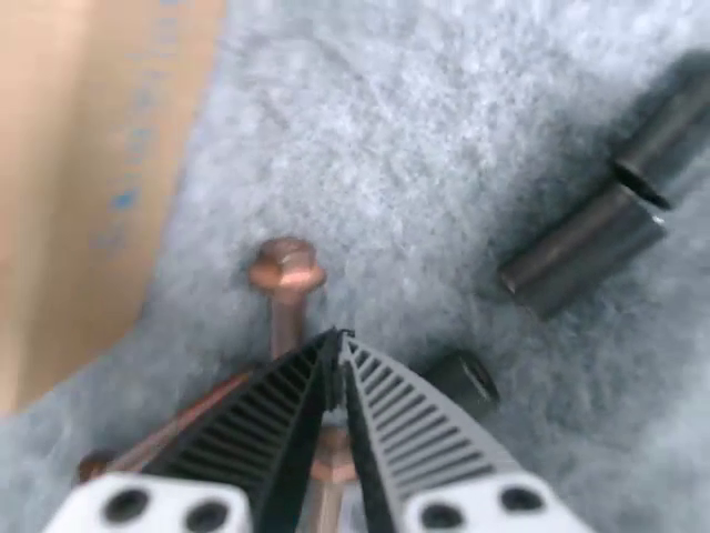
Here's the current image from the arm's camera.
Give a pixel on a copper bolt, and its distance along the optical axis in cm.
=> (287, 272), 12.3 centimetres
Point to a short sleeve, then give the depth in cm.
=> (466, 381), 12.7 centimetres
